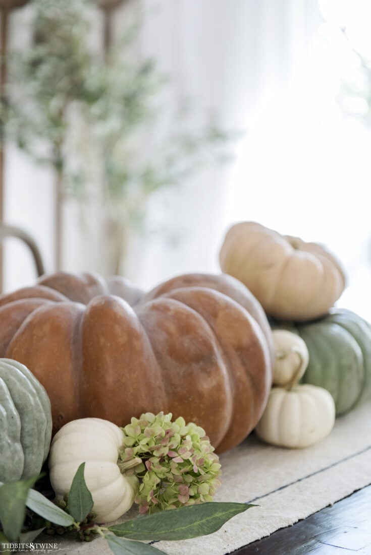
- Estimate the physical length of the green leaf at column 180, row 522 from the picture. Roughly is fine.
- Somewhere around 11 cm.
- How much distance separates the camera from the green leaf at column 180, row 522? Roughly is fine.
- That's 70 cm.
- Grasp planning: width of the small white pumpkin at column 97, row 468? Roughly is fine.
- The small white pumpkin at column 97, row 468: about 9 cm.
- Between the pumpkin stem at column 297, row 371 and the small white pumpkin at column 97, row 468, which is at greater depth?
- The pumpkin stem.
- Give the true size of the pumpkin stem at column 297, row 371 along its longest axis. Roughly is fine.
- It's 5 cm long.
